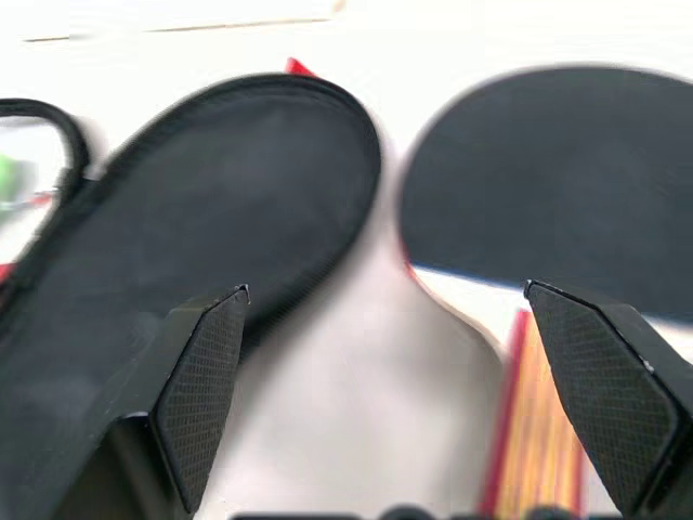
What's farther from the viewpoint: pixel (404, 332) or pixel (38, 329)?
pixel (38, 329)

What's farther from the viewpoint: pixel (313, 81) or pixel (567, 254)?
pixel (313, 81)

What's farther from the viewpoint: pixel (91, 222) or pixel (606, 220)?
pixel (91, 222)

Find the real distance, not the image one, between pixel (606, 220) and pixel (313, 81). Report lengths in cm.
18.4

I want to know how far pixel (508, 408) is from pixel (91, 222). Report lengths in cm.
23.4

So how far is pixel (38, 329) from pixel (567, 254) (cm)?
24.6

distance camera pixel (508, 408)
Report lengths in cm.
13.3

